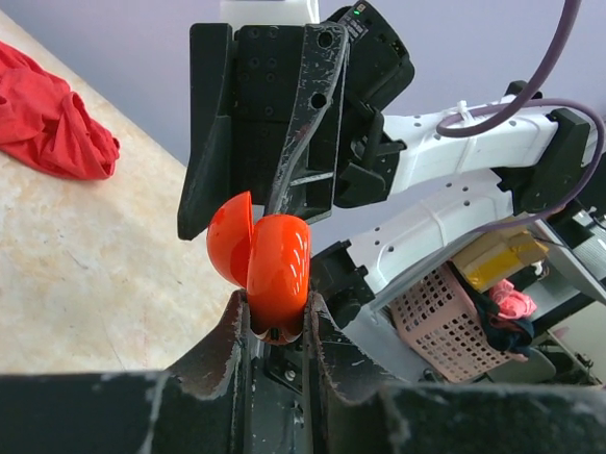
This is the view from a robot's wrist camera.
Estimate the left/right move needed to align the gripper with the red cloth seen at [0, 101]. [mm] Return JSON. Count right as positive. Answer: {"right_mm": -288}
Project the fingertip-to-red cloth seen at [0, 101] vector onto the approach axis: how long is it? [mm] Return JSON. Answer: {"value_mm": 298}
